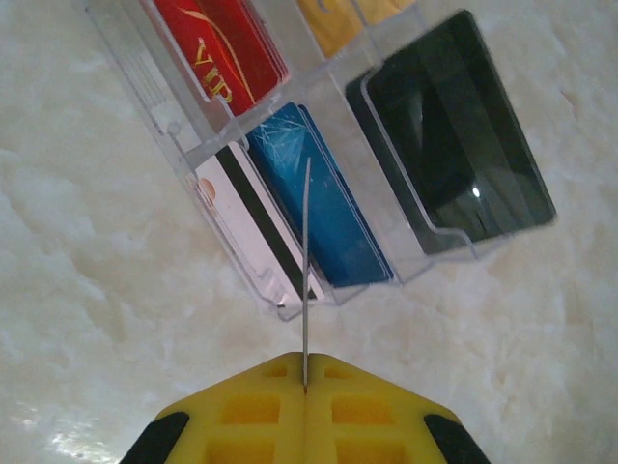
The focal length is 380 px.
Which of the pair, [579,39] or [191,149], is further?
[579,39]

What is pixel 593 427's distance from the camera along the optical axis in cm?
31.4

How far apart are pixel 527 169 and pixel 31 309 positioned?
0.236 meters

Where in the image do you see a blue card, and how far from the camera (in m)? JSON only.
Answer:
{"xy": [328, 213], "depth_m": 0.169}

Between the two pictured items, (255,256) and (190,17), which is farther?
(255,256)

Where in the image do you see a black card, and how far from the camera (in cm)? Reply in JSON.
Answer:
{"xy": [454, 135], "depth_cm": 14.7}

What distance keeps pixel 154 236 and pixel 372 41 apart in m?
0.145

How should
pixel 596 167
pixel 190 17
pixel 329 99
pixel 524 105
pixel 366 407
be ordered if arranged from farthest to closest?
pixel 596 167, pixel 524 105, pixel 329 99, pixel 190 17, pixel 366 407

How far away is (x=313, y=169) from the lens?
16.3cm

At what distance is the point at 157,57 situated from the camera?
20.5 centimetres

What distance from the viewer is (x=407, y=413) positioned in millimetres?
64

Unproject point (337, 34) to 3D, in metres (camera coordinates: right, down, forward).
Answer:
(0.014, -0.079, 0.150)

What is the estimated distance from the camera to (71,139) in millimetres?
194

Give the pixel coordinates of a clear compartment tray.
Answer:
(175, 126)

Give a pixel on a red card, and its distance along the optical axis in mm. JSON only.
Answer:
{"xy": [222, 48], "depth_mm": 160}

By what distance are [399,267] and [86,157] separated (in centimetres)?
19.6

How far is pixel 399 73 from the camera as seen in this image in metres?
0.146

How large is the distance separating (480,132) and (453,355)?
18.2 cm

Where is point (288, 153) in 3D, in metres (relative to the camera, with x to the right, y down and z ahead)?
(-0.006, -0.036, 0.166)

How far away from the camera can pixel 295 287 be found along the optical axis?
0.194 meters

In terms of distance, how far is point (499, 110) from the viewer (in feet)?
0.449

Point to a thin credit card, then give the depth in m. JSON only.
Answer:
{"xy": [246, 215], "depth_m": 0.190}

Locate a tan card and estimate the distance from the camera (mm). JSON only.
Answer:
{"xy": [338, 19], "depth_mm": 147}
